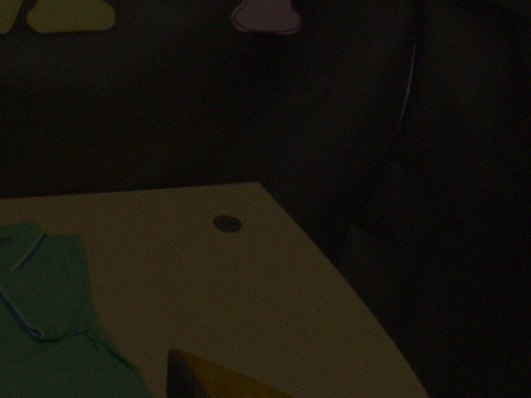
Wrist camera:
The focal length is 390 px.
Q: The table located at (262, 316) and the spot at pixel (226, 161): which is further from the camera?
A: spot at pixel (226, 161)
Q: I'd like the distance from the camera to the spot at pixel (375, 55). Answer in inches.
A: 32.6
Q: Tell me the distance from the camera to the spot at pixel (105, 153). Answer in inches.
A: 26.1
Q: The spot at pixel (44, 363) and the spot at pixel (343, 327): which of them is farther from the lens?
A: spot at pixel (343, 327)
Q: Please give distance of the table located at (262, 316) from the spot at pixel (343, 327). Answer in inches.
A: 5.1
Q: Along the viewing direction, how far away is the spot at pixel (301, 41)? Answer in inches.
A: 28.7
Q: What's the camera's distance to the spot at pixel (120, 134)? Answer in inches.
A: 25.9
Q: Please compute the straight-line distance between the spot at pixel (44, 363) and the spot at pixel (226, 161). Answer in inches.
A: 22.8
